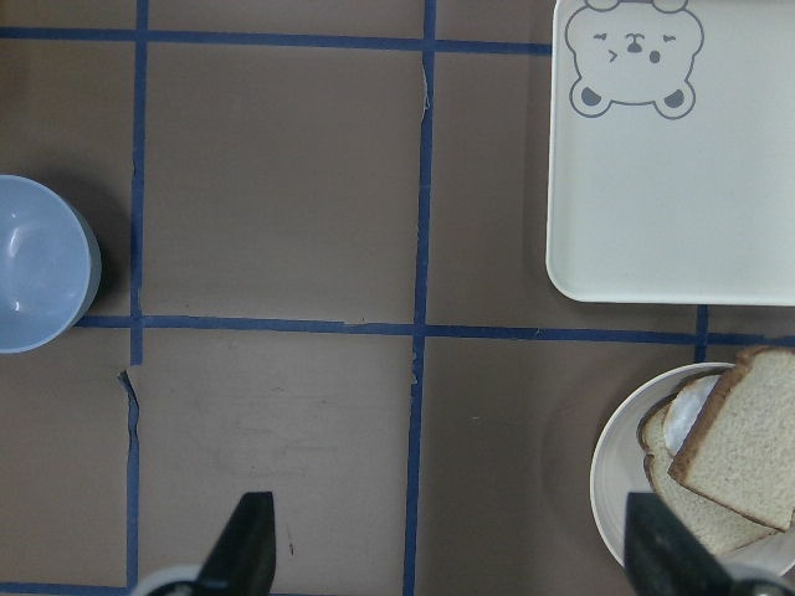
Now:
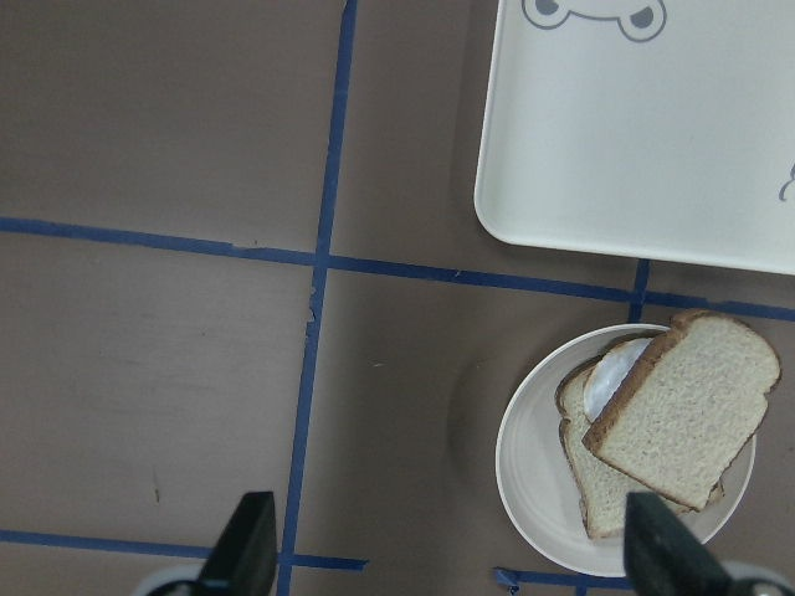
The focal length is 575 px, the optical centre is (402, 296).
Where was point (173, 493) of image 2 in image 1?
[303, 546]
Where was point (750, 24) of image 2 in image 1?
[770, 96]
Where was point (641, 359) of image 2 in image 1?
[713, 394]
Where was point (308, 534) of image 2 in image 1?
[425, 576]
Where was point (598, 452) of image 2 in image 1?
[684, 482]
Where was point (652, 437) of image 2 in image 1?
[732, 464]
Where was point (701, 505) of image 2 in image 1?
[785, 526]
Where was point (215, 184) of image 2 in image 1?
[327, 274]
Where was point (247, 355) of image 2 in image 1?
[361, 417]
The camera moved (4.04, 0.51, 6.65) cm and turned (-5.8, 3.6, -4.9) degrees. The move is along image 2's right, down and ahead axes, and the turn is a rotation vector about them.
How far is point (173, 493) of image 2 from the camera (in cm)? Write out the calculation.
In image 1: (303, 546)
Lens distortion: small
Without the rotation = (303, 546) rotated by (5.8, -3.6, 4.9) degrees = (252, 472)
Shift in x = 252 - 173 = 79 px
Pixels from centre = 252 - 402 = -150 px
Depth = (focal length * move right - pixels from centre * move ahead) / shift = (575 * 4.04 - (-150) * 6.65) / 79 = (2323 - (-997.5)) / 79 = 3320.5 / 79 = 42.0 cm
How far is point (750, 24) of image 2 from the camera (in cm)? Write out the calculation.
In image 1: (770, 96)
Lens distortion: small
Without the rotation = (770, 96) rotated by (5.8, -3.6, 4.9) degrees = (752, 69)
Shift in y = 69 - 24 = 45 px
Pixels from centre = 69 - 296 = -227 px
Depth = (focal length * move down - pixels from centre * move ahead) / shift = (575 * 0.51 - (-227) * 6.65) / 45 = (293.25 - (-1509.55)) / 45 = 1802.8 / 45 = 40.1 cm
